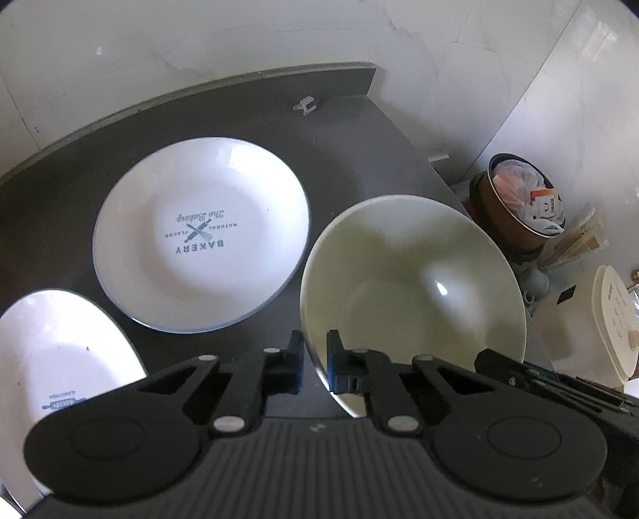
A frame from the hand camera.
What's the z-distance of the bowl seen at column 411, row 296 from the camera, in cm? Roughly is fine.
about 21cm

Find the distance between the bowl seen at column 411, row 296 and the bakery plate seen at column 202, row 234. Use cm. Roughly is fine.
about 17cm

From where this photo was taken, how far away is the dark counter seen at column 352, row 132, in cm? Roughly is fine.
about 32cm

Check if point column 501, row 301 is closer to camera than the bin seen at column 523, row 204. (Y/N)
Y

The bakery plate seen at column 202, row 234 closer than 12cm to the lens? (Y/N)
N

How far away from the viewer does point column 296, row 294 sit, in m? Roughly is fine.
about 0.23m

